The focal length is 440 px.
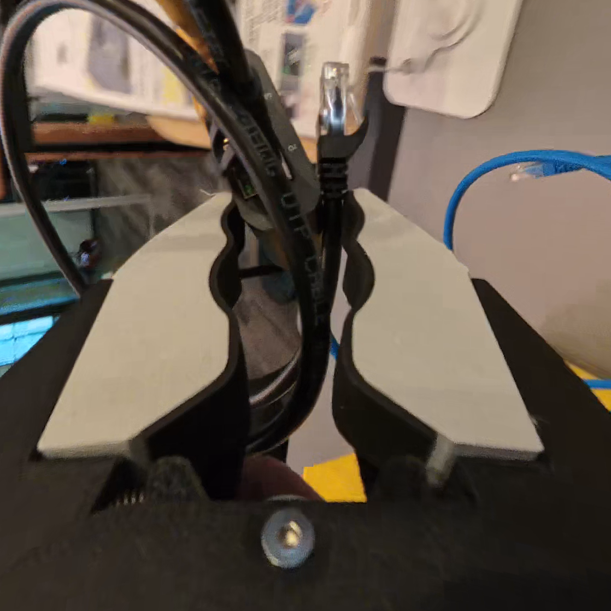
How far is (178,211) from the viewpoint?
3570 millimetres

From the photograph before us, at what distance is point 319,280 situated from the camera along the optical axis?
0.102 m

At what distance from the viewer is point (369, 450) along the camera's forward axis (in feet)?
0.256

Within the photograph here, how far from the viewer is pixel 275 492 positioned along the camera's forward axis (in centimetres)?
12.5

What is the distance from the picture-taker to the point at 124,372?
75mm

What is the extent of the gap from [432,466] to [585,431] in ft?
0.075

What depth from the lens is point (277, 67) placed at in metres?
0.401

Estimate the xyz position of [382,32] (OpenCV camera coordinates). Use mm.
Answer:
(106, -378, 553)

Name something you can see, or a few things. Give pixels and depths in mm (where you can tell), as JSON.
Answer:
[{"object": "dark switch", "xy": [295, 157], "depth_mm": 109}, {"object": "black ethernet cord", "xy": [335, 178]}]

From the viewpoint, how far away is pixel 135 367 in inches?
2.96

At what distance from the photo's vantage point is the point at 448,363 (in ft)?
0.254

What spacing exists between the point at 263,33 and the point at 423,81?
0.229 m

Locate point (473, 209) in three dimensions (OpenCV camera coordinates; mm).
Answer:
(198, -119, 513)
